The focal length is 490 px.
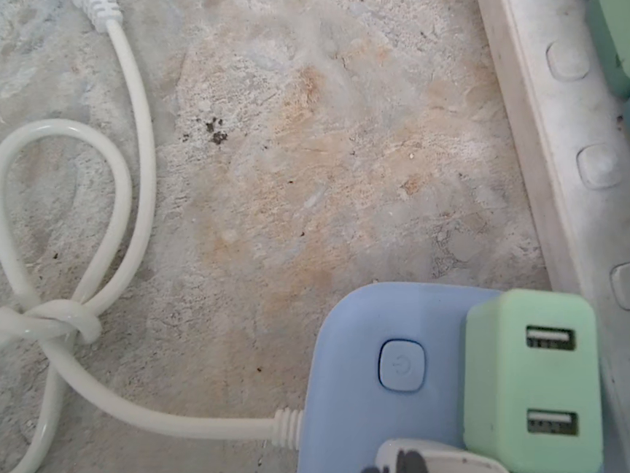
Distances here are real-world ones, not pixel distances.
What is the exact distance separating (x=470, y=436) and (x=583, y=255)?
7.3 centimetres

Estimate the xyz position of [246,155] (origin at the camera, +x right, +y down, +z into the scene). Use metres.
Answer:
(-0.026, -0.031, 0.202)

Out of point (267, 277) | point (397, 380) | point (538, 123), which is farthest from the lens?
point (267, 277)

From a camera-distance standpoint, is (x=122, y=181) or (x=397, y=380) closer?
(x=397, y=380)

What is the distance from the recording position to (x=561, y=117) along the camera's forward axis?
0.551 ft

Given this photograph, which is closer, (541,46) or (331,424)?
(331,424)

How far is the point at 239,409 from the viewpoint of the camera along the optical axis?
0.610 ft

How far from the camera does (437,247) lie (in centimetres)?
18.9

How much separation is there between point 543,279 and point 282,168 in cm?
11.2

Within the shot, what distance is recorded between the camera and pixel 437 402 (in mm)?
140

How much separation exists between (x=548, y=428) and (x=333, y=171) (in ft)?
0.39

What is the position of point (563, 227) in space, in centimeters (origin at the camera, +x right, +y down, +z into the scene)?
(8.8, -0.3, 16.1)

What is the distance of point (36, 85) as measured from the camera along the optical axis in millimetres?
216

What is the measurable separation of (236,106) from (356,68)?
52 millimetres

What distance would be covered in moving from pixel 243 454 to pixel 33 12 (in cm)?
18.7

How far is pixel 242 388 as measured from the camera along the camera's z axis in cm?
18.7

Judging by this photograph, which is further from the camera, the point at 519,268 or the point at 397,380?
the point at 519,268

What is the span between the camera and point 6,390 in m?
0.20

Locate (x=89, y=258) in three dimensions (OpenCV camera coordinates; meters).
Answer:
(-0.081, 0.007, 0.201)

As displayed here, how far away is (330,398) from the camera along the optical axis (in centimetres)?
14.9

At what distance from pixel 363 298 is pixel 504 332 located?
49 mm

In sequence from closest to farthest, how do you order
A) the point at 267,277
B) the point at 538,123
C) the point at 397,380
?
the point at 397,380 → the point at 538,123 → the point at 267,277

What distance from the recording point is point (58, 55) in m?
0.22
